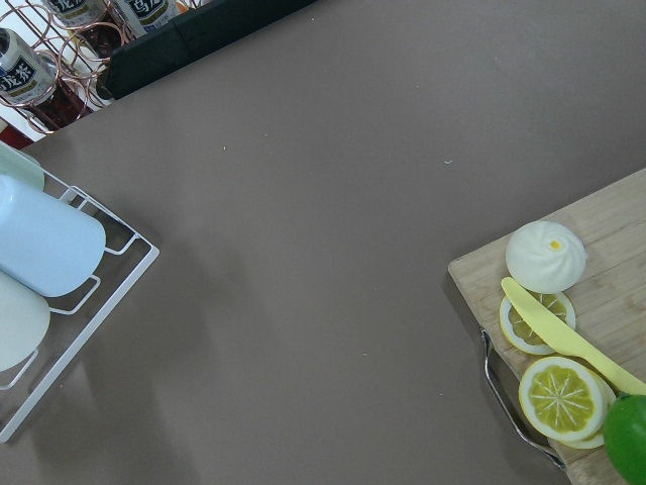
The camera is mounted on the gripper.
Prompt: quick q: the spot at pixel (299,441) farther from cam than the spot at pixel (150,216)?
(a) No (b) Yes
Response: a

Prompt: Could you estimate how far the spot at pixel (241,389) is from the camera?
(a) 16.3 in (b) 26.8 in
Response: a

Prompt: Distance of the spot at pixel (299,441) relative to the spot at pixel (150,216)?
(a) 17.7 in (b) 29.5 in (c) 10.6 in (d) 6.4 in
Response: c

